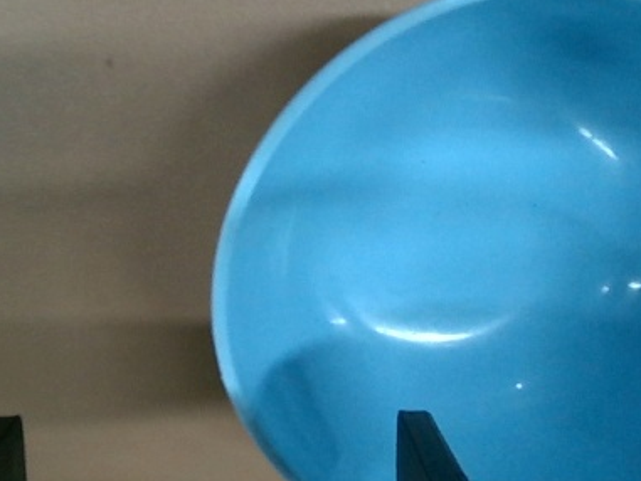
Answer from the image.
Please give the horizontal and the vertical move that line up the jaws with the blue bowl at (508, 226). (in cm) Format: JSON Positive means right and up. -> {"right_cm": 8.2, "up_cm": 4.8}
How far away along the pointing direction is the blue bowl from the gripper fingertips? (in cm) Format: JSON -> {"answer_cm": 2.4}
